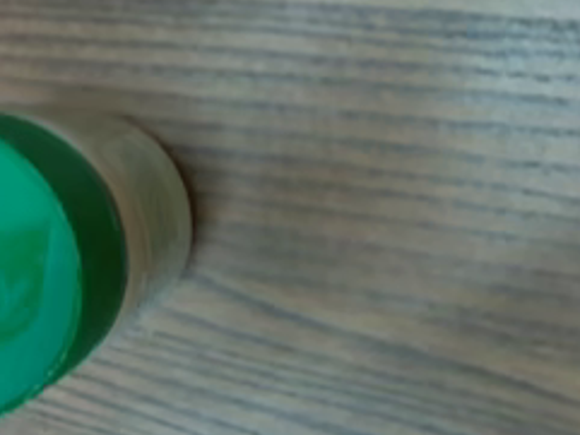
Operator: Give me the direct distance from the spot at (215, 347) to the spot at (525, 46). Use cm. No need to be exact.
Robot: About 13 cm, straight-line.
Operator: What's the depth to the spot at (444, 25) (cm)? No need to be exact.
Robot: Close to 22 cm.
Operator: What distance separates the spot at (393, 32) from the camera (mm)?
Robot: About 224 mm from the camera.
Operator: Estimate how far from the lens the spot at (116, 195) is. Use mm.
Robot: The depth is 182 mm.
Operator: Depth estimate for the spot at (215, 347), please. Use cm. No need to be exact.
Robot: I'd say 25 cm.
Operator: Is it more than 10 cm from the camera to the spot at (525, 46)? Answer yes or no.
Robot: Yes.
